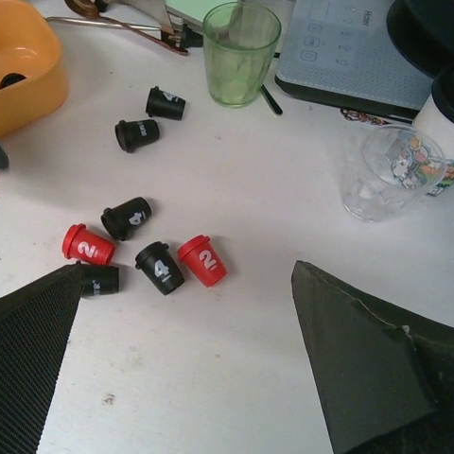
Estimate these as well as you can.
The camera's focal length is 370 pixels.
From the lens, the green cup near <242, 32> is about forty-three centimetres away.
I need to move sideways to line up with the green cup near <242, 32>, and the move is seven centimetres to the right.
